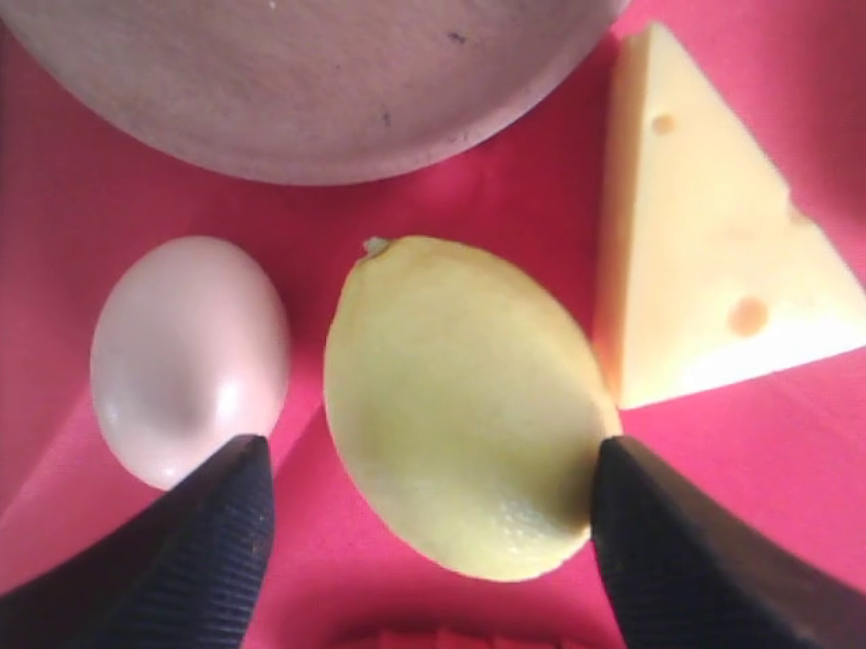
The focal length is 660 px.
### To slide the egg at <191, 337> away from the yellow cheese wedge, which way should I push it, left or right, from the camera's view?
left

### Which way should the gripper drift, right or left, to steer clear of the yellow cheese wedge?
left

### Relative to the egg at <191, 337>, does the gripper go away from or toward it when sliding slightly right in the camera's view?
away from

